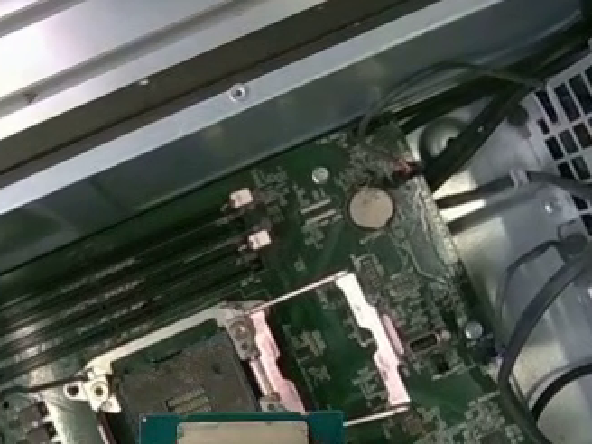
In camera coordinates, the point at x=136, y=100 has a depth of 189 millimetres.
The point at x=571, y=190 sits 347 millimetres from the camera.
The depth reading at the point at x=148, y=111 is 189 millimetres.
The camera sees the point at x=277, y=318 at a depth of 333 millimetres.
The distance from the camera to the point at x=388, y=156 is 346 millimetres.
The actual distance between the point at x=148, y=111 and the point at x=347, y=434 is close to 202 millimetres.
